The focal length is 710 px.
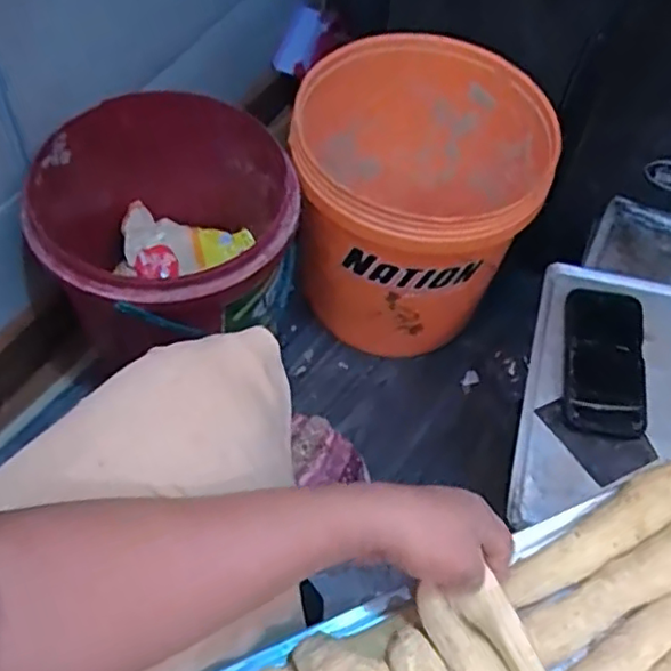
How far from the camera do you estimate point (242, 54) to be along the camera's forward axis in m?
1.04

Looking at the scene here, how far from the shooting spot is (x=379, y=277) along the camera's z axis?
32.31 inches

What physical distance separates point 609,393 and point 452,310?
0.836ft

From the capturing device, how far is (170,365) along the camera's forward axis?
452 mm

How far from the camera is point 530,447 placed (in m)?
0.70

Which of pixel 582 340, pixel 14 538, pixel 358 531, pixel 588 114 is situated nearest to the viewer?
pixel 14 538

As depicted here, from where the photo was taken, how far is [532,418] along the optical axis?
0.72 meters

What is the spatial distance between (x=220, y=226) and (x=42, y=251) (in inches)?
11.63

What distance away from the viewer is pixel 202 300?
0.70 m

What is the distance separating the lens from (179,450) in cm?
41.7

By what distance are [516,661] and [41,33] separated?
722mm

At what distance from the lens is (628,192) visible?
88.8cm

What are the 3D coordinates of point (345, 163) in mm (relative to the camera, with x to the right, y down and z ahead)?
(14, -239, 985)

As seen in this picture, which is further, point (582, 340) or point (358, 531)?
point (582, 340)

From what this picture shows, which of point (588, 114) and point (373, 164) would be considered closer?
point (588, 114)

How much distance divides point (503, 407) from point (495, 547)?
0.49m

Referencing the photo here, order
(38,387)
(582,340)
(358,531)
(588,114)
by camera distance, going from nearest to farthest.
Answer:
(358,531) < (582,340) < (588,114) < (38,387)

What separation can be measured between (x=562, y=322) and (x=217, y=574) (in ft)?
1.68

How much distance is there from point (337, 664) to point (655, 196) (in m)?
0.70

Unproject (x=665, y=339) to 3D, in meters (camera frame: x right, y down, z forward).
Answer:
(0.352, 0.004, 0.754)

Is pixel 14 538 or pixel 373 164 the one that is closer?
pixel 14 538

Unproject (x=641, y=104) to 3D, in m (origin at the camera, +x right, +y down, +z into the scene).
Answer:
(0.356, -0.268, 0.822)

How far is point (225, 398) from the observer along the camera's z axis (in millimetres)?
437
